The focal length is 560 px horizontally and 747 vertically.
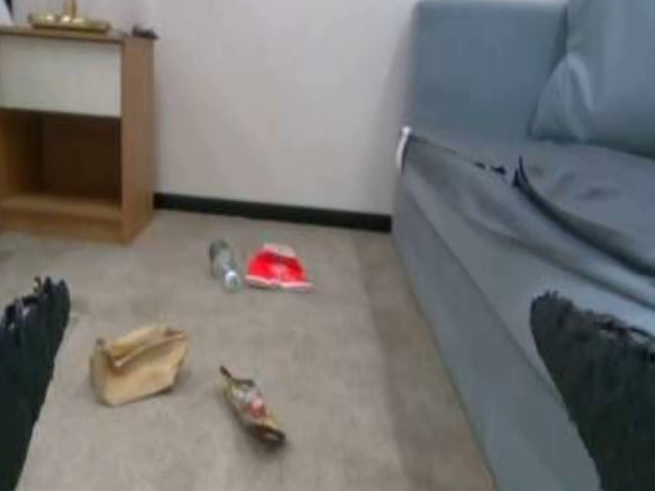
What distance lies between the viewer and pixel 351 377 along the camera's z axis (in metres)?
1.051

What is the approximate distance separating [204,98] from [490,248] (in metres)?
1.284

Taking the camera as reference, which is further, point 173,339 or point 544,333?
point 173,339

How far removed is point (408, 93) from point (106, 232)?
98.0cm

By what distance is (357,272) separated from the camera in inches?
61.69

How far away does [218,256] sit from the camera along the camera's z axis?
140.4 centimetres

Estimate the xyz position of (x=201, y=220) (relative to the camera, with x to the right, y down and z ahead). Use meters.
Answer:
(-0.428, -0.061, 1.852)

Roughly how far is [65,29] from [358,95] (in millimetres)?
927

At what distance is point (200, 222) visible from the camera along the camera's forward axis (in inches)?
72.83

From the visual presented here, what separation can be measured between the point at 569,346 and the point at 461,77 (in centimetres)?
171.5

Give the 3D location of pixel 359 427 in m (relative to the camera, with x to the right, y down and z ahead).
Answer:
(0.051, 0.226, 0.911)

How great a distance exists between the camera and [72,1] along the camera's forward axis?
61.58 inches

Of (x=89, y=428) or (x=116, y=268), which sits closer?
(x=89, y=428)

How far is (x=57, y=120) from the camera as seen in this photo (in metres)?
1.768

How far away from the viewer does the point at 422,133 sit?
4.814 feet

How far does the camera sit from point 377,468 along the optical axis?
0.822 meters

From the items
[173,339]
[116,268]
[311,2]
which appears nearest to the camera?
[173,339]

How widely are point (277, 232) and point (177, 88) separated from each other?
20.07 inches

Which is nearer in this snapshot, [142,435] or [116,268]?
[142,435]

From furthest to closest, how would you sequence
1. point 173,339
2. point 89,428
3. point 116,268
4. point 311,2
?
point 311,2 → point 116,268 → point 173,339 → point 89,428

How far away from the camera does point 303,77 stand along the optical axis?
1.895m

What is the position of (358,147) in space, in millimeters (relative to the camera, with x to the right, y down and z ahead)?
(97, -244, 1937)

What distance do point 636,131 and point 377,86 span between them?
777 mm
